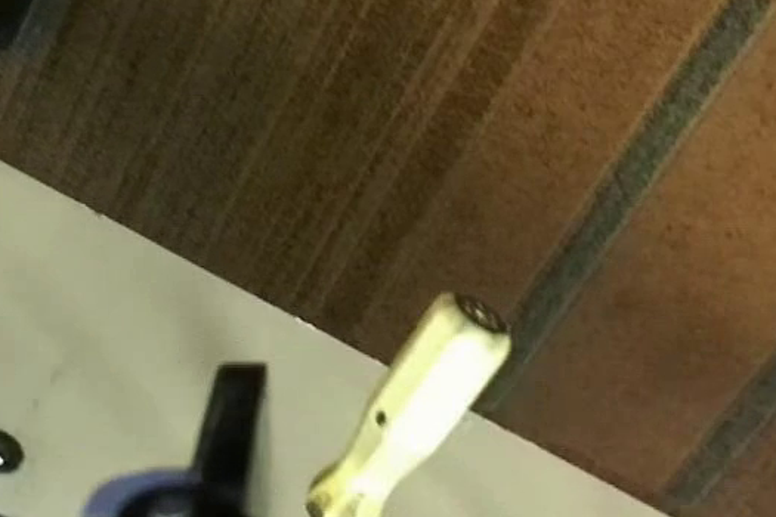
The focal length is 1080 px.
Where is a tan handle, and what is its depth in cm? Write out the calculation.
Position in the image: (454, 352)
Opposite edges: (373, 397), (441, 444)
Size in pixels = sqrt((441 - 373)**2 + (444 - 397)**2) = 83 px
Actual size ~ 3.6 cm
Distance = focal length * actual size / size in pixels = 1080 * 3.6 / 83 = 46.8 cm
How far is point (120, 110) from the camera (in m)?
1.275
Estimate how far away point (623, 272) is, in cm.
133.1
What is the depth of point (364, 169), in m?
1.291
